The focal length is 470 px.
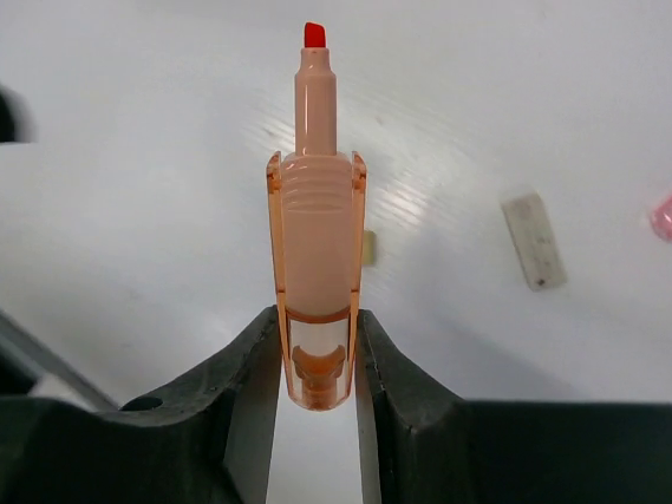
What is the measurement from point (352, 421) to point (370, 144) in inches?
7.24

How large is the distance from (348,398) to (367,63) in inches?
8.75

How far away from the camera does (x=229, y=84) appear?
0.333 m

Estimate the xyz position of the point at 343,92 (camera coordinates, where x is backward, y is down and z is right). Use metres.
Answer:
(-0.310, -0.106, 0.005)

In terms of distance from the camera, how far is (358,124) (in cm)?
30.7

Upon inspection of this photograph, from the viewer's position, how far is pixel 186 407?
7.3 centimetres

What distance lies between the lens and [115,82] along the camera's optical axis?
360mm

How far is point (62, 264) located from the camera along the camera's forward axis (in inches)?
14.69

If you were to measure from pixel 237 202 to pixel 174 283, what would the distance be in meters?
0.079

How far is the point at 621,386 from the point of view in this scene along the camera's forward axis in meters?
0.263

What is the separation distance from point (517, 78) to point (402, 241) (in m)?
0.121

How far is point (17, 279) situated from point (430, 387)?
41.5 centimetres

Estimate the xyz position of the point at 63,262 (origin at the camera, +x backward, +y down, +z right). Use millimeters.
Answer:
(-373, 9, -221)

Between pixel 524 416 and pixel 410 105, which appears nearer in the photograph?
pixel 524 416

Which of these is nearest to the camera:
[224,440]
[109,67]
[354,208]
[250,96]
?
[224,440]

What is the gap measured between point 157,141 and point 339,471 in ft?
0.893

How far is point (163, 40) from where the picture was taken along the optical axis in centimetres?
34.9

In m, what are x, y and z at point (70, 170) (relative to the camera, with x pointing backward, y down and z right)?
(-0.371, -0.066, -0.214)

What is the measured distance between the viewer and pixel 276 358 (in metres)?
0.126

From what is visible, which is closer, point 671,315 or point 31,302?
point 671,315

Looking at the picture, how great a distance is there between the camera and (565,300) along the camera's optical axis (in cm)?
27.1

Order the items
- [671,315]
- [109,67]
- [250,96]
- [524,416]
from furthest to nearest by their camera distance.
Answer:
[109,67], [250,96], [671,315], [524,416]

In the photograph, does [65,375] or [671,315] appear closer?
[671,315]
